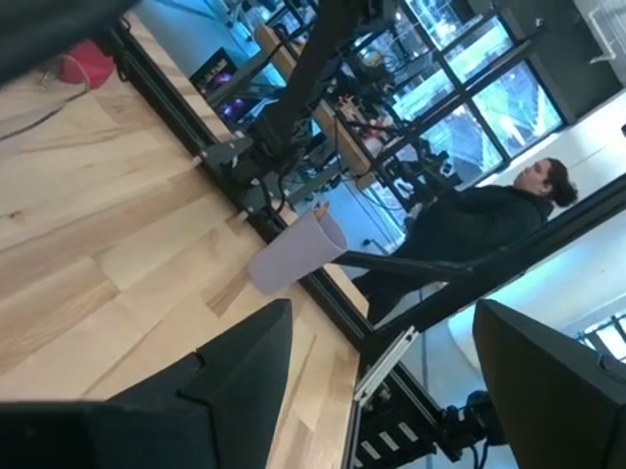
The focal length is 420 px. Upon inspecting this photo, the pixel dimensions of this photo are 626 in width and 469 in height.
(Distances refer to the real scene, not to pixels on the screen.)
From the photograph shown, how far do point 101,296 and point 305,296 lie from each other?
353 millimetres

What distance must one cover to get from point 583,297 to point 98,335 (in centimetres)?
427.7

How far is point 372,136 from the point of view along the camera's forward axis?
2.30 meters

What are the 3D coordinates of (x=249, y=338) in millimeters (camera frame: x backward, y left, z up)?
(-81, 12, -20)

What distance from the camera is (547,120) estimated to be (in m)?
3.96

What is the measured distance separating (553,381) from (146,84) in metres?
0.71

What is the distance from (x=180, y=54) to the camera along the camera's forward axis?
3.11 meters

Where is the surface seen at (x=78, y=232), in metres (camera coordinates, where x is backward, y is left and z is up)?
(-0.418, 0.219, 0.002)

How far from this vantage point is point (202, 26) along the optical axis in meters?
3.84

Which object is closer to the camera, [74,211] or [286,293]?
[74,211]

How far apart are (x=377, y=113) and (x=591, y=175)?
2631 millimetres

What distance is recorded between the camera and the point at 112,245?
1.447 feet

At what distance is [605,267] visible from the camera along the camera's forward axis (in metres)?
3.60

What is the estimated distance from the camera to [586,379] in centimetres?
6.2

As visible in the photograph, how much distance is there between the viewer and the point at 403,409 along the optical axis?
0.73m

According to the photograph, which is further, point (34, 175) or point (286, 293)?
point (286, 293)

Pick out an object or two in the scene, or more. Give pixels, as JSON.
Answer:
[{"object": "person", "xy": [481, 215]}]

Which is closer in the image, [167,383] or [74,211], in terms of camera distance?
[167,383]
